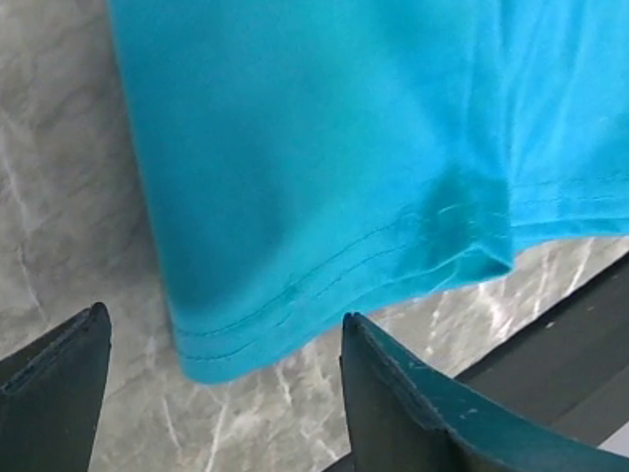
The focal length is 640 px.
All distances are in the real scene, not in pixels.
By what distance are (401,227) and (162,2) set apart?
0.103 metres

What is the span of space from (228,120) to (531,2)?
10.3 cm

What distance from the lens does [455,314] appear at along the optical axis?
0.258 meters

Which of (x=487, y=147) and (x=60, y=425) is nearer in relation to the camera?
(x=60, y=425)

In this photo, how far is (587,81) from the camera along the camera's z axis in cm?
23.4

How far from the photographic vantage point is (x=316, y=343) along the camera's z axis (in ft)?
0.732

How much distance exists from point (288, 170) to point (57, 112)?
0.065 m

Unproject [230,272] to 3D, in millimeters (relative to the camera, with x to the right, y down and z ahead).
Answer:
(-24, 10, 176)

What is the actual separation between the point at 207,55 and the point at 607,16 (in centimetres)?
14.8

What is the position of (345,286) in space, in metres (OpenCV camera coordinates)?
(0.010, 0.016, 0.205)

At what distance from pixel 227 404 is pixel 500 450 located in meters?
0.149

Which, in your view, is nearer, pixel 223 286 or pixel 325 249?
pixel 223 286

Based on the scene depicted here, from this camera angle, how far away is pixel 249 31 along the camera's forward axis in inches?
6.37

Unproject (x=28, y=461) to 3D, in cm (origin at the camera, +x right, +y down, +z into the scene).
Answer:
(-4.5, 3.5, 9.4)

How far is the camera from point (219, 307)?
0.177 m

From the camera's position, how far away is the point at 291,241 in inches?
7.34

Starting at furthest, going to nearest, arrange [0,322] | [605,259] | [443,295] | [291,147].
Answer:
[605,259] > [443,295] > [291,147] > [0,322]

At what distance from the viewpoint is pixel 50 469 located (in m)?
0.104

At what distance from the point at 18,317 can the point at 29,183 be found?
37 mm

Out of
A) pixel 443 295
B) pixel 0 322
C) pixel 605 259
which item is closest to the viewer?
pixel 0 322

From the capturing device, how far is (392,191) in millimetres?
204

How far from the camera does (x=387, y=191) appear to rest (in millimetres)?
203
